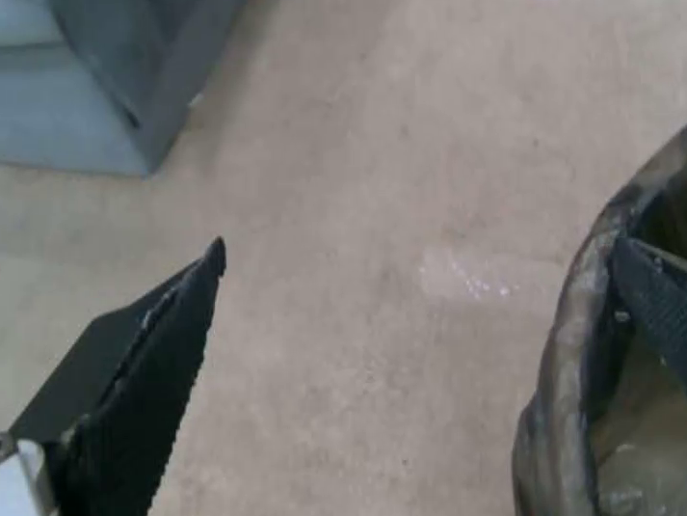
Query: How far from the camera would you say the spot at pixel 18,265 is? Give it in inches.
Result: approximately 26.1 inches
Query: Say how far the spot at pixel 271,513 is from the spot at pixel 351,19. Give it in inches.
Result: approximately 22.0 inches
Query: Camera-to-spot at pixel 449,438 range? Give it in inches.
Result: approximately 17.5 inches
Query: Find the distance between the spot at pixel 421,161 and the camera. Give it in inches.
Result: approximately 23.3 inches
